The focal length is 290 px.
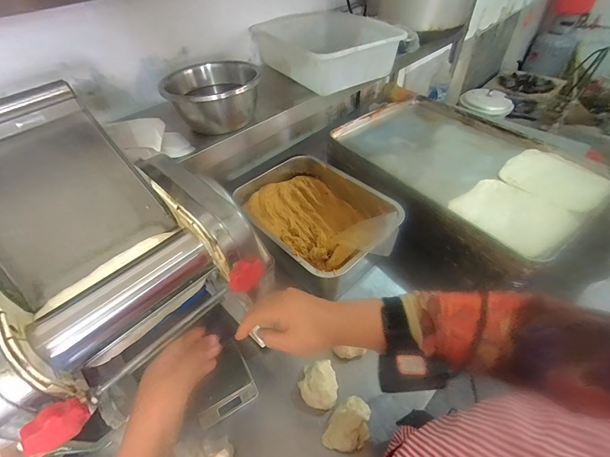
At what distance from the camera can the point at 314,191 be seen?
30.22 inches

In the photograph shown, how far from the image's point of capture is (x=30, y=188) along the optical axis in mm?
375

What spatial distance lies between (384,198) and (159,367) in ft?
1.688

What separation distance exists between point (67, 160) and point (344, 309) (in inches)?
16.44

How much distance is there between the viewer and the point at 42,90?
0.387 metres

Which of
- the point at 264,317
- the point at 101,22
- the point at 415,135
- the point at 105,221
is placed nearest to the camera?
the point at 264,317

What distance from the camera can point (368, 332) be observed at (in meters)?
0.326

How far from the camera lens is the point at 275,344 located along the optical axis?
339 mm

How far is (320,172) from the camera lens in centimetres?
77.1

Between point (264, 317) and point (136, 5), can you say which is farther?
point (136, 5)

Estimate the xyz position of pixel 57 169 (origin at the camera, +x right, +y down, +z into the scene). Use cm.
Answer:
(-33.1, -7.9, 39.3)

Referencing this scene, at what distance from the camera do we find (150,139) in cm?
51.4

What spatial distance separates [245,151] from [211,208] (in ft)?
2.331

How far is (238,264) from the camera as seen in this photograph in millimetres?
336

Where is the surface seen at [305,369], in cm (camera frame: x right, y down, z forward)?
(0.0, 26.4, 54.8)

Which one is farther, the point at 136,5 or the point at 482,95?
the point at 482,95

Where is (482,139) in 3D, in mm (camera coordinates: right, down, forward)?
(496, -249, 822)

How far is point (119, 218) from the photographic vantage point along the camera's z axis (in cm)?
38.9

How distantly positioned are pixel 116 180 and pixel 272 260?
242 millimetres

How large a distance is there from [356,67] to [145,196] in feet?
1.731

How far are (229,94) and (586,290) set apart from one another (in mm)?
1388

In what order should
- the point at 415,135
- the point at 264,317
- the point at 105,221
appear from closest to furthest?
the point at 264,317 < the point at 105,221 < the point at 415,135

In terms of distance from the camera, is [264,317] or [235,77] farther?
[235,77]
